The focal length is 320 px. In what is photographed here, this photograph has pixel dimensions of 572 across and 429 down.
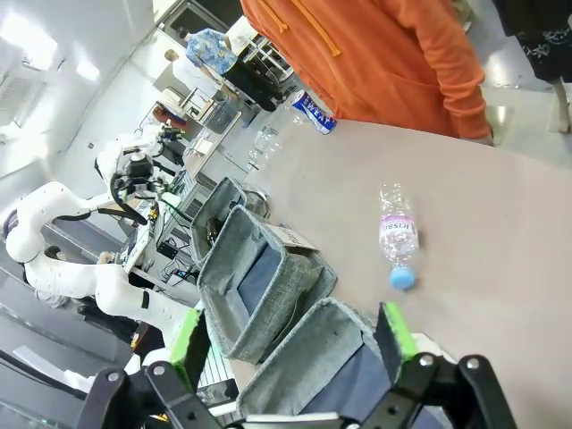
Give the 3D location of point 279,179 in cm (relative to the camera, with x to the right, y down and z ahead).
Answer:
(-2.0, -11.9, 91.5)

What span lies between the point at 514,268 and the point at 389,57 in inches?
19.36

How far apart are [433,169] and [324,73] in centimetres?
39.8

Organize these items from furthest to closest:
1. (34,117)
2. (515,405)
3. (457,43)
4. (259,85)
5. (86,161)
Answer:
(86,161), (259,85), (34,117), (457,43), (515,405)

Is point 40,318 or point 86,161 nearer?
point 40,318

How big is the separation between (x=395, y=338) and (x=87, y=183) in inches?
239.30

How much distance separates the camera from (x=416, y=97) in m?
0.634

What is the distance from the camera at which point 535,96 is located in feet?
4.075

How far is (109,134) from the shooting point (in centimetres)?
491.8

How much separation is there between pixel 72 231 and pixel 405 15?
575.1cm

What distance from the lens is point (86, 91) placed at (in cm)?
396.9

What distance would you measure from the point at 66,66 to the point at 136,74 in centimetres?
204.0

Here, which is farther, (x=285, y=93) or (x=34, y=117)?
(x=285, y=93)

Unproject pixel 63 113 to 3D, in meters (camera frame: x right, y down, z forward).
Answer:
(-3.150, -1.523, 3.599)

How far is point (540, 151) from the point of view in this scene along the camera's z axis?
112.3 cm

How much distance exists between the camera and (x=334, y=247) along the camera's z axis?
577mm

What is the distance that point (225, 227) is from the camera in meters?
0.719

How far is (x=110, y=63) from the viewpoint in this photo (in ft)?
13.818

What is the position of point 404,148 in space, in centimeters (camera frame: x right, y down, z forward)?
(22.3, -13.6, 57.1)

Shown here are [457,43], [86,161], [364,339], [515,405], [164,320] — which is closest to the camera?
[515,405]

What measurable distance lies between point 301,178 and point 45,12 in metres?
3.095

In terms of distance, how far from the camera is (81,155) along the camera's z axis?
4.801 metres

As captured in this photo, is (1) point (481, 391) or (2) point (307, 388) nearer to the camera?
(1) point (481, 391)
